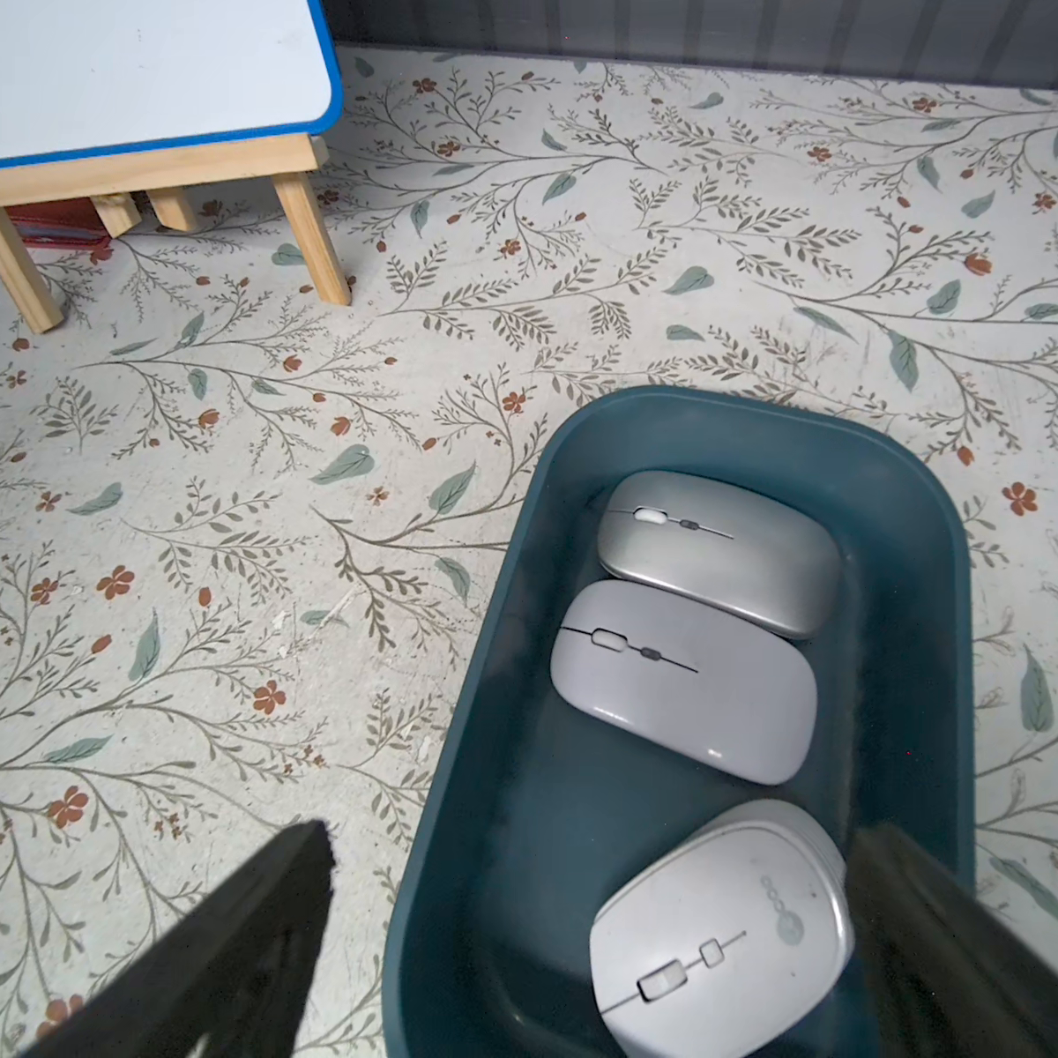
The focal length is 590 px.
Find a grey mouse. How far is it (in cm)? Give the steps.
Pixel: (684, 681)
Edge pixels: (563, 623), (813, 730)
Size in pixels = √((813 - 563)² + (730 - 623)²) = 272 px
Physical size ≈ 10.9 cm
Distance = focal length · physical size / size in pixels = 590 · 10.9 / 272 = 23.6 cm
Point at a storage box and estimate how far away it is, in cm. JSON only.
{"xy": [692, 431], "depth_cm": 27.1}
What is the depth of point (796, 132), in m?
0.418
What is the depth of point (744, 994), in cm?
19.1
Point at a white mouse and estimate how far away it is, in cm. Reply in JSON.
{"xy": [726, 924], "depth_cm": 19.7}
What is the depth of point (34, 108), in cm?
28.5
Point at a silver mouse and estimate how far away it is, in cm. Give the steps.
Pixel: (720, 549)
Edge pixels: (607, 506), (836, 588)
Size in pixels = √((836 - 607)² + (588 - 506)²) = 243 px
Physical size ≈ 10.9 cm
Distance = focal length · physical size / size in pixels = 590 · 10.9 / 243 = 26.5 cm
